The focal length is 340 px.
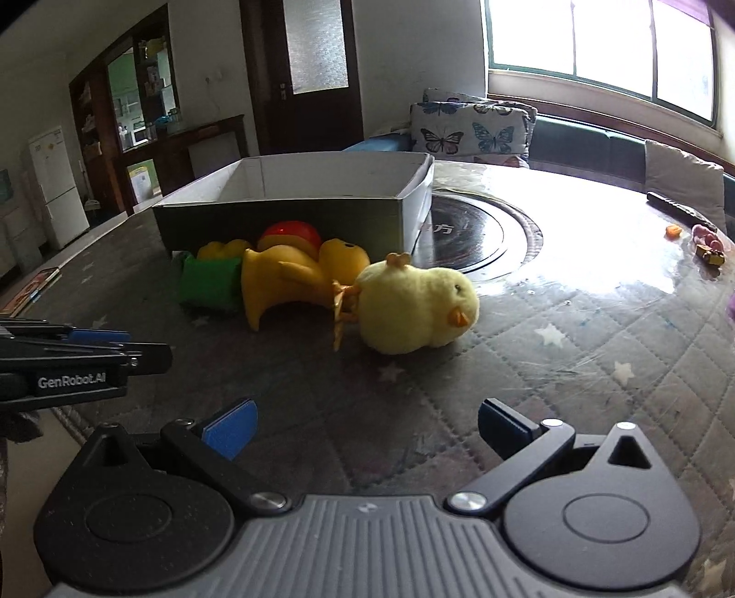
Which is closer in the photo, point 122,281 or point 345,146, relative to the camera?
point 122,281

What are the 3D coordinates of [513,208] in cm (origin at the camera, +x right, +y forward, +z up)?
(19.5, 41.2, 14.7)

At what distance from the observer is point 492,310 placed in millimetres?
242

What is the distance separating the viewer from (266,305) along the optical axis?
237mm

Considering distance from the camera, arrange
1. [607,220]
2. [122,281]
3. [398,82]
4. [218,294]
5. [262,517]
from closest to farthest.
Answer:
[262,517] < [218,294] < [122,281] < [607,220] < [398,82]

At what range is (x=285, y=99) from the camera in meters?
2.19

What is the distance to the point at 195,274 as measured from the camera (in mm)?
255

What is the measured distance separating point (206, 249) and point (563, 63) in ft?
9.27

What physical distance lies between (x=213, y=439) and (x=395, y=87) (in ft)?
7.21

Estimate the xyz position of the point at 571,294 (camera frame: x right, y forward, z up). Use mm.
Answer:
(172, 252, 21)

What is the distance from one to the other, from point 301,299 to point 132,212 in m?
2.71

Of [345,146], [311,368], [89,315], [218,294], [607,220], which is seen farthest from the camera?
[345,146]

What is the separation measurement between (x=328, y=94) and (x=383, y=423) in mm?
2526

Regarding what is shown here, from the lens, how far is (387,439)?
0.17 m

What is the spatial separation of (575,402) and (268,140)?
8.785 feet

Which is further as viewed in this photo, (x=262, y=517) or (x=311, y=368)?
(x=311, y=368)

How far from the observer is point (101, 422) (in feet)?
0.58

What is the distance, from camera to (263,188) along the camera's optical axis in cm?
46.8

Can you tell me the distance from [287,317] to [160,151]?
237.8 centimetres

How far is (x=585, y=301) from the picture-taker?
0.24 meters

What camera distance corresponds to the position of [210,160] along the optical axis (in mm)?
2476

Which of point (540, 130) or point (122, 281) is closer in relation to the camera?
point (122, 281)

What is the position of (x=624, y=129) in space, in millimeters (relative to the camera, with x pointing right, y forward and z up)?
(1680, 1498, 1238)
